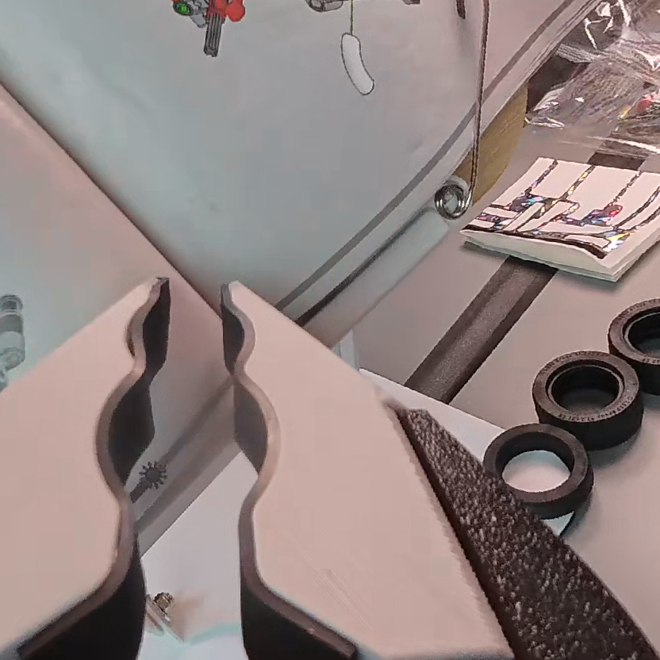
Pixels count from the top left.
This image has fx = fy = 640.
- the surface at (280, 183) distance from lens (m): 0.167
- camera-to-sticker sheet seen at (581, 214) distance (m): 0.414
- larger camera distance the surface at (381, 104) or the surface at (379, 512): surface at (381, 104)
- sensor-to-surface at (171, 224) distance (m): 0.158
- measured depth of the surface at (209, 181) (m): 0.159
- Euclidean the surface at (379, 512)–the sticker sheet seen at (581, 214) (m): 0.370
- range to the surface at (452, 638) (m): 0.068
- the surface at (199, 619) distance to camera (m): 0.305
